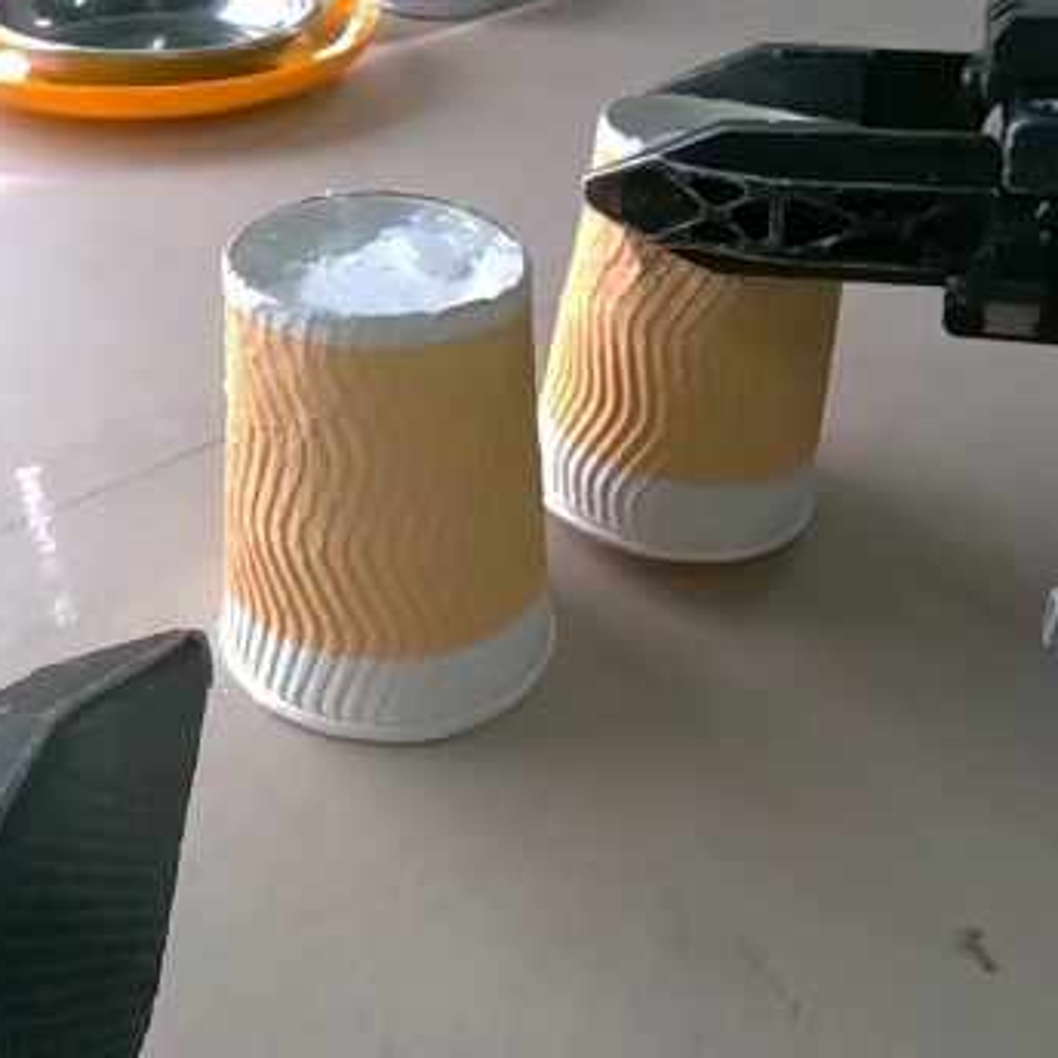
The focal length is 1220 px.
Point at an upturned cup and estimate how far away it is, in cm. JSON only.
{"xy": [385, 469], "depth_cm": 22.0}
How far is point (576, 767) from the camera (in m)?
0.252
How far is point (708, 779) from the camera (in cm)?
25.1
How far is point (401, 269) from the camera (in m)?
0.218
